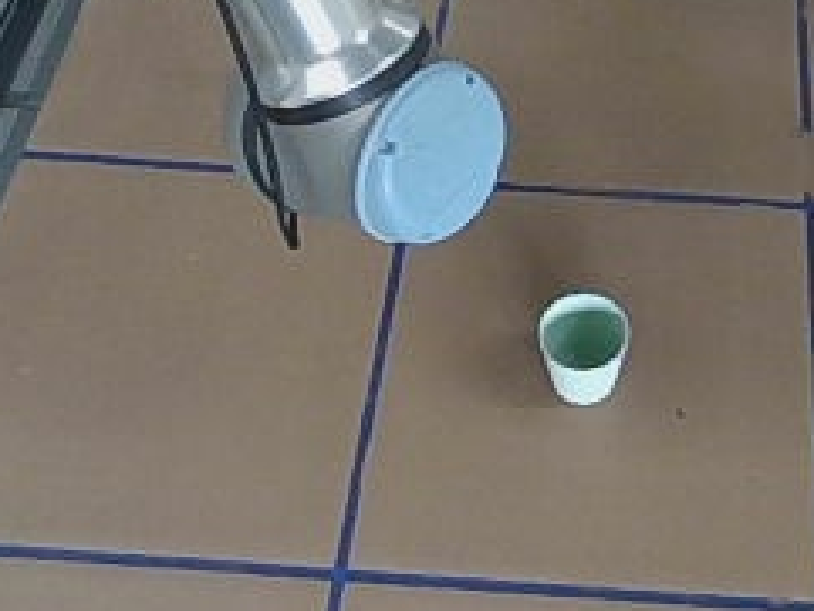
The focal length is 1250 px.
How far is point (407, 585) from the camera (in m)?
1.019
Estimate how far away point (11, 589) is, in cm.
101.3
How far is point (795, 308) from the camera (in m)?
1.166
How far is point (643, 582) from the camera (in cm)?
102.0
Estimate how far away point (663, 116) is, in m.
1.305
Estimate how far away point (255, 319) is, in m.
1.161
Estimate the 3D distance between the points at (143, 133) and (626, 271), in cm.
52.5
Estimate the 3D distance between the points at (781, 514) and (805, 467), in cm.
4.9
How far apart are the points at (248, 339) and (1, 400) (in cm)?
22.0
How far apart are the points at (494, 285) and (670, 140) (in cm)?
24.6
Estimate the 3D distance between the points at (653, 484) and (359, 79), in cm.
48.8
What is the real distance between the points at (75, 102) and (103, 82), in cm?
3.7
